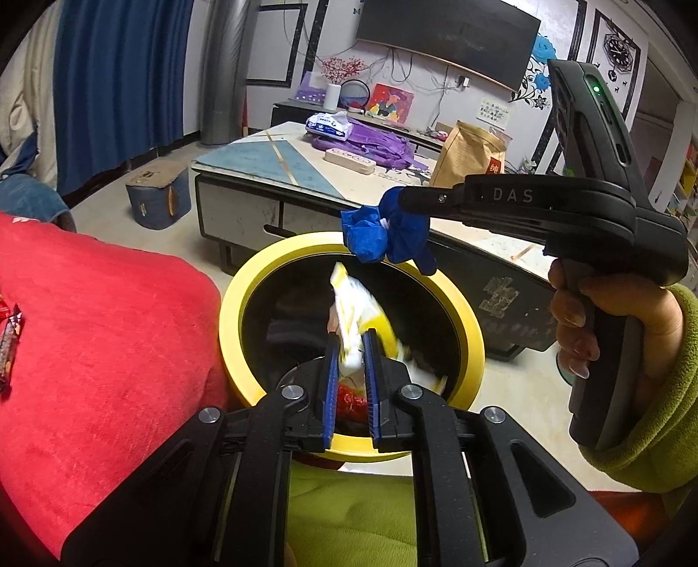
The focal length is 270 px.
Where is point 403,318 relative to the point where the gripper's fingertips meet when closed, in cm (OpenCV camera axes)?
(7.8, 2.2, 23.9)

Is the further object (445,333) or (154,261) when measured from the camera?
(445,333)

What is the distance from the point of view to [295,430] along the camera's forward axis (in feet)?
0.215

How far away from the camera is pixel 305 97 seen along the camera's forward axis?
1699 millimetres

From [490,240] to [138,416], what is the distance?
751 millimetres

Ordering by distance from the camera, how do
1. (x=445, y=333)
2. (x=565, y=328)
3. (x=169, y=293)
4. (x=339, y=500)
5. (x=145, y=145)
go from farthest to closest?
(x=145, y=145)
(x=445, y=333)
(x=339, y=500)
(x=169, y=293)
(x=565, y=328)

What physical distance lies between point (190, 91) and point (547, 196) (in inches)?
97.96

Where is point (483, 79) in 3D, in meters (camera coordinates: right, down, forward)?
(0.967, -1.425, 1.356)

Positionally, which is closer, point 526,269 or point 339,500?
point 339,500

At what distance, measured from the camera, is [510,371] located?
0.851 meters

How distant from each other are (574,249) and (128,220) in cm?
157.5

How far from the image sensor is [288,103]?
61.34 inches

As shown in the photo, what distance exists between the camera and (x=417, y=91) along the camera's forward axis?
5.178ft

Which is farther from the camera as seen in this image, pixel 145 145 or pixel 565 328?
pixel 145 145

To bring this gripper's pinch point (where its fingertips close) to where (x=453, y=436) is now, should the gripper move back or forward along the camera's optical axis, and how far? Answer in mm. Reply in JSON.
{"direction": "back", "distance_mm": 74}

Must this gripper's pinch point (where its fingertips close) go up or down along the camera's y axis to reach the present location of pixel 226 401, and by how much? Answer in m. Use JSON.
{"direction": "down", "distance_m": 0.070}

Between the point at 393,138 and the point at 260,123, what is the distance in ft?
5.488

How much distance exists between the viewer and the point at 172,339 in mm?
141

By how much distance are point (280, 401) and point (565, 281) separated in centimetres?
15.1

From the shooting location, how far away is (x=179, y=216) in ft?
3.577

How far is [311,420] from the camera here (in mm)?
70

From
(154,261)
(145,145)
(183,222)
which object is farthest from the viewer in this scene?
(145,145)

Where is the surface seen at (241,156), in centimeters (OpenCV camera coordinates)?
(-32.5, -36.7, 71.1)

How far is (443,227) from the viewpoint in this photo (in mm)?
622

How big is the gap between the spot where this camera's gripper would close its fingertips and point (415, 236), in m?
0.098

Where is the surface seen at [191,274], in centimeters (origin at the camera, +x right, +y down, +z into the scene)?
(-13.1, -0.3, 19.7)

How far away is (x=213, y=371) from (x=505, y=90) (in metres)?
2.230
